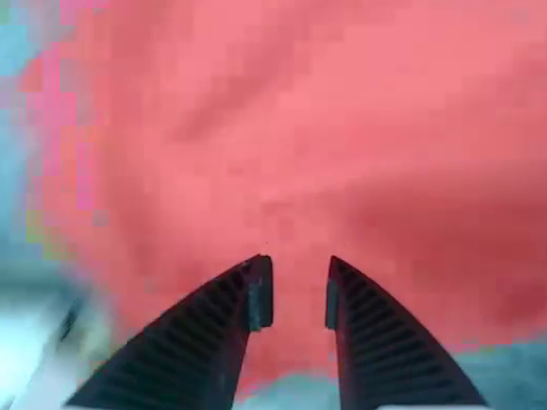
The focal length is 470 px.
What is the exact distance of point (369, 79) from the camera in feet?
0.441

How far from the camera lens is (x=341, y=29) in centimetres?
12.8

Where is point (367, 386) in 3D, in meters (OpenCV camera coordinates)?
(0.017, 0.033, 0.086)

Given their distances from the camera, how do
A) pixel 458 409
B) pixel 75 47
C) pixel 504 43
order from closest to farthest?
pixel 458 409, pixel 504 43, pixel 75 47

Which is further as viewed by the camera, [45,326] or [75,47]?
[45,326]

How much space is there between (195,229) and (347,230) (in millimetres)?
56

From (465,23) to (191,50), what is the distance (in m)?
0.077

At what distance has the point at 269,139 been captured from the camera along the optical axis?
0.152 m

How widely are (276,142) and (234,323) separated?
0.216 ft

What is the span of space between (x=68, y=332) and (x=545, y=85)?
0.209 meters

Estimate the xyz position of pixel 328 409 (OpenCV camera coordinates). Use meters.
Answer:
(0.025, 0.094, 0.219)

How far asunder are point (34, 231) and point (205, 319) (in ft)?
0.381

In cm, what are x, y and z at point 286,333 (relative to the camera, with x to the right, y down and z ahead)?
(0.6, 5.3, 19.7)

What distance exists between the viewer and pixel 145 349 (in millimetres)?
94

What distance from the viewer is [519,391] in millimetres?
193

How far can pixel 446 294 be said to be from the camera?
0.172m

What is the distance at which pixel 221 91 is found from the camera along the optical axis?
0.146 meters

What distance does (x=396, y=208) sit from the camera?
157 millimetres

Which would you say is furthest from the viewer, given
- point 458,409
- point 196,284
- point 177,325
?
point 196,284

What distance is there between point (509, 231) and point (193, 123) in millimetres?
110

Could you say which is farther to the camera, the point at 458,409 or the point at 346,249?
the point at 346,249

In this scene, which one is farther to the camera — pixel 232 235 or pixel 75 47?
pixel 232 235

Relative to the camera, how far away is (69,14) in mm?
142
